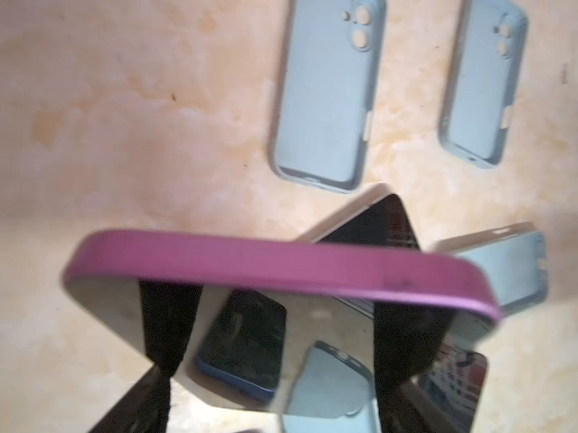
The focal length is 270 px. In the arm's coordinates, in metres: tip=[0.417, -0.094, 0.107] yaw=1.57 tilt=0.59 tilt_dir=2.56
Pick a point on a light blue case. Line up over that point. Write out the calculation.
Light blue case: at (329, 92)
Where the gripper would land: (222, 307)
Gap right in the picture ≈ 0.079 m
Gap up in the picture ≈ 0.145 m
Picture right, in the arm's axes = (cos(yaw), sin(yaw)) = (cos(1.57), sin(1.57)) = (0.001, 1.000)
Picture up, in the arm's axes = (-sin(yaw), cos(yaw)) = (-1.000, 0.001)
Move = gap right × picture right + gap up × picture up = 0.079 × (0.001, 1.000) + 0.145 × (-1.000, 0.001) = (-0.145, 0.079) m
Goal = tip + move = (0.417, -0.094) + (-0.145, 0.079) = (0.272, -0.015) m
Length of the move = √((-0.145)² + 0.079²) = 0.165 m
Already lined up (within 0.02 m)? 0.165 ≥ 0.02, so no
